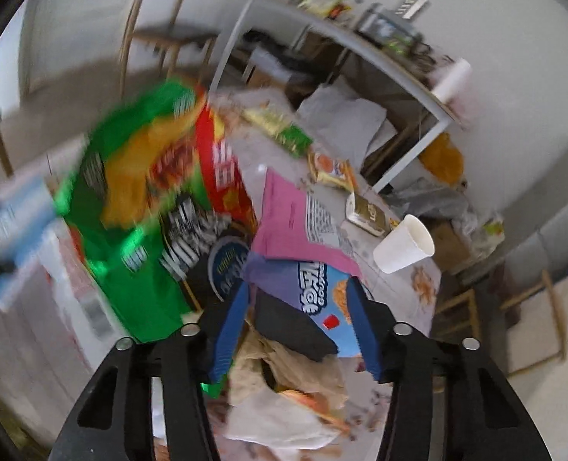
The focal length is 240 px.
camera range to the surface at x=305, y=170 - 43.6 cm.
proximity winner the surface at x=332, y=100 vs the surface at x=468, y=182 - The surface at x=332, y=100.
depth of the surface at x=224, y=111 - 43.5 cm.
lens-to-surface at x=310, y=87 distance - 117.8 cm.
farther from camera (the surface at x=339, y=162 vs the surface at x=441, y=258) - The surface at x=441, y=258.
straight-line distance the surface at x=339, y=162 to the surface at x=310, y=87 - 97.4 cm.
